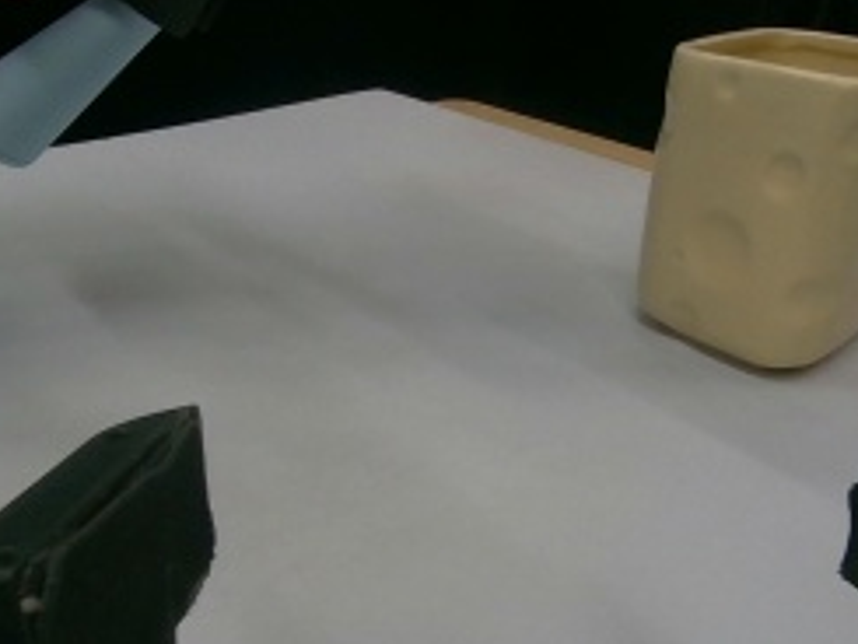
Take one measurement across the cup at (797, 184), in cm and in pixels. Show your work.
Real size ≈ 13.6 cm
Edge pixels: (766, 367), (824, 36)
Size in the image = sqrt((824 - 766)^2 + (367 - 36)^2) = 336 px
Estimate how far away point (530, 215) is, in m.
0.441
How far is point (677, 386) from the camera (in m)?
0.292
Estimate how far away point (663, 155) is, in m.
0.288
